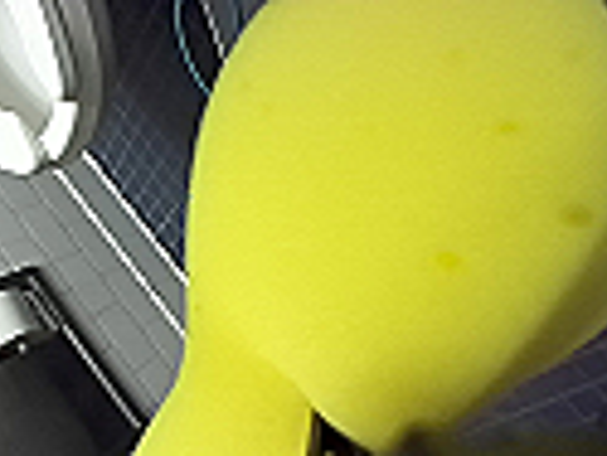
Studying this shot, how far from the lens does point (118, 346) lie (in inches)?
36.59

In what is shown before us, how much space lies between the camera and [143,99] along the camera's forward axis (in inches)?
39.14

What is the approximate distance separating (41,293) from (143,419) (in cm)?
35.1

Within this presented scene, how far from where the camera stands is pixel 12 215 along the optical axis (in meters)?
0.97

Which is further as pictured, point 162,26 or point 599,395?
point 162,26

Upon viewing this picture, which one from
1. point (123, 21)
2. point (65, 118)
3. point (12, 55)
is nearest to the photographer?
point (65, 118)

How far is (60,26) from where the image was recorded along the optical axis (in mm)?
487

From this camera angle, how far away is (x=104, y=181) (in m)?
1.17

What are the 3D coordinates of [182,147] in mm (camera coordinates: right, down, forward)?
(-283, -186, 977)

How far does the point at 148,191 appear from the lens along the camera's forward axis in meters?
1.09

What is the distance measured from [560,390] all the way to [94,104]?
81.5 cm

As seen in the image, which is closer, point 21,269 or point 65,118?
point 65,118

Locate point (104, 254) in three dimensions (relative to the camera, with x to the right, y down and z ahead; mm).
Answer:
(-501, 67, 1042)

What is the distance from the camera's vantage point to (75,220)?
1.05m

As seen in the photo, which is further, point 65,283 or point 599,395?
point 65,283

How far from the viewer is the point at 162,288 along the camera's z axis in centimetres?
107.2

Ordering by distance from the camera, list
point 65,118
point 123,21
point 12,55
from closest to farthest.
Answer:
point 65,118 < point 12,55 < point 123,21

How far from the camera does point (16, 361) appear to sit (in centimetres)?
80.0

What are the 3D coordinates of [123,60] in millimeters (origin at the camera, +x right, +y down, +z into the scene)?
(-426, -397, 988)

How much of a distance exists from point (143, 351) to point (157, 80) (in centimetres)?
62.0

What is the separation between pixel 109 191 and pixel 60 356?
0.48 m

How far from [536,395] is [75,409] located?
0.84 metres

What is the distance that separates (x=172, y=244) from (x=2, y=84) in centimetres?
52.5
